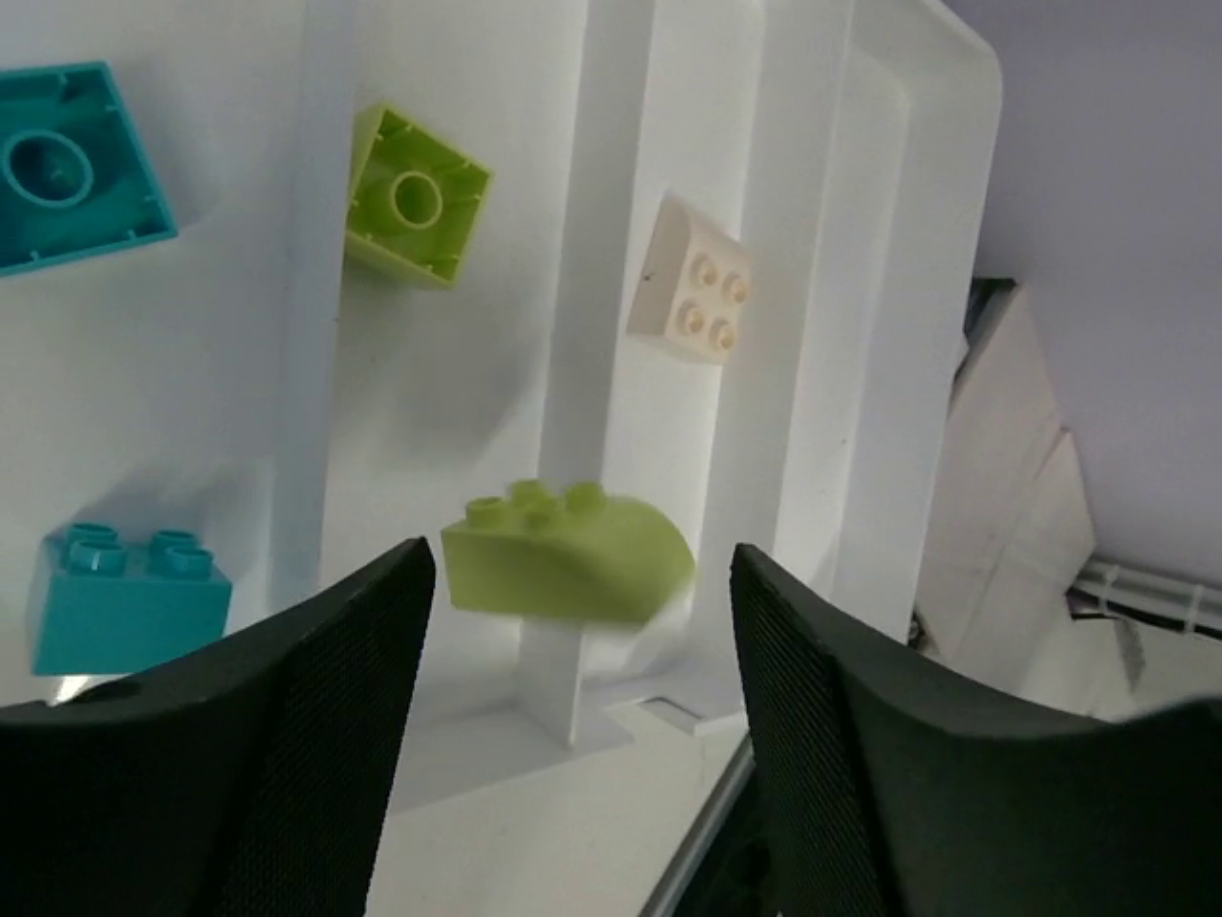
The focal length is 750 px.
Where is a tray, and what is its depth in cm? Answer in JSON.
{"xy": [898, 287], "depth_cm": 33.5}
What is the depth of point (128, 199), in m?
0.14
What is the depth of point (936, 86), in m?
0.31
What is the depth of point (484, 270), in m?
0.21
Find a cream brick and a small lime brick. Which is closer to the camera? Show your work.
Cream brick: at (692, 277), depth ~ 24.0 cm
Small lime brick: at (417, 195), depth ~ 17.9 cm
Compare the depths: 17.9 < 24.0
Answer: small lime brick
